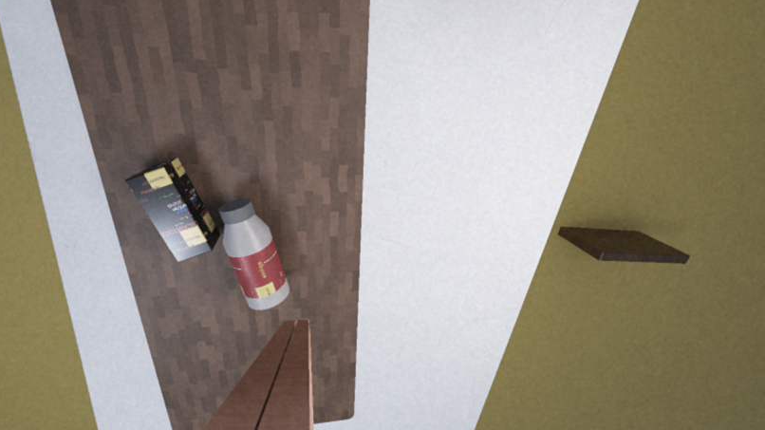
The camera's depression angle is 63°.
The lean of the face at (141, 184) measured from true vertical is 90°.
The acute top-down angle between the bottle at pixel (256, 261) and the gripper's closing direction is 81°.
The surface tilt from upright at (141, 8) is 90°.
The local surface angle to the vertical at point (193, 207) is 1°.
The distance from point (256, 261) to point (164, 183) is 10.5 centimetres.
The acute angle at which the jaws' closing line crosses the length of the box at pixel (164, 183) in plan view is 75°.
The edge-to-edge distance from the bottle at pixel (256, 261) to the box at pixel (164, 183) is 0.9 centimetres.
